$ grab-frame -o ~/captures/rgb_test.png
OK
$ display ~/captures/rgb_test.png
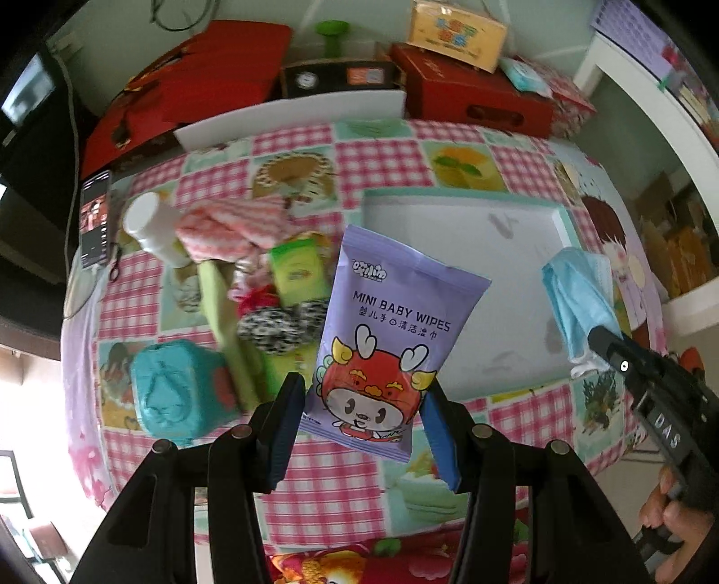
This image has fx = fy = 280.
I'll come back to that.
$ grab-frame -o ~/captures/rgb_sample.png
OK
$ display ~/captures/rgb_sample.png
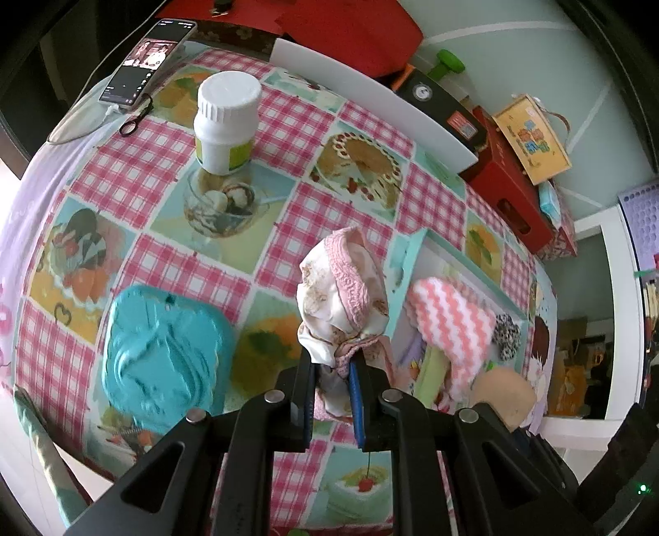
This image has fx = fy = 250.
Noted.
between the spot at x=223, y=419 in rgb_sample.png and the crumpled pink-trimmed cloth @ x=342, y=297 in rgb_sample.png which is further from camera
That would be the crumpled pink-trimmed cloth @ x=342, y=297 in rgb_sample.png.
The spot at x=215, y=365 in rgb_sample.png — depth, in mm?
Close to 124mm.
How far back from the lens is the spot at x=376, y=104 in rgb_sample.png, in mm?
332mm, roughly.
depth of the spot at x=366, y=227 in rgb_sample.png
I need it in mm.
Maybe 278mm.
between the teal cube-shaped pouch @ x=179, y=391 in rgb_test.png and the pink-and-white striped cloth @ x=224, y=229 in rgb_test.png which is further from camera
The pink-and-white striped cloth, I'd say.
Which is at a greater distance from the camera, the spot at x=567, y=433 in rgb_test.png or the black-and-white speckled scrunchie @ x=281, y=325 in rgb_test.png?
the spot at x=567, y=433 in rgb_test.png
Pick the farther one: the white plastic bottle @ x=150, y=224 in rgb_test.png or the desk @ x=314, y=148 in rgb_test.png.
The desk is the farther one.
